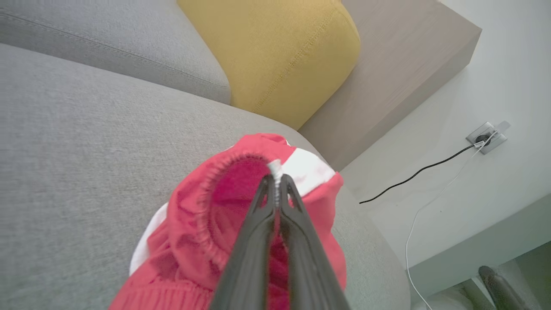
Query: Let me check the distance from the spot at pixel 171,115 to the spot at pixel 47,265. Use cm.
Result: 18.4cm.
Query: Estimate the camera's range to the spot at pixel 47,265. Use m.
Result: 0.095m.
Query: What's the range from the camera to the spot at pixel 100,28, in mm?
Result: 328mm.
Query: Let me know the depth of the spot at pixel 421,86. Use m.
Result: 0.628m.
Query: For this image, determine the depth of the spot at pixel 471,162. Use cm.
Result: 64.9cm.
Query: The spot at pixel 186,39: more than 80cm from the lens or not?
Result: No.
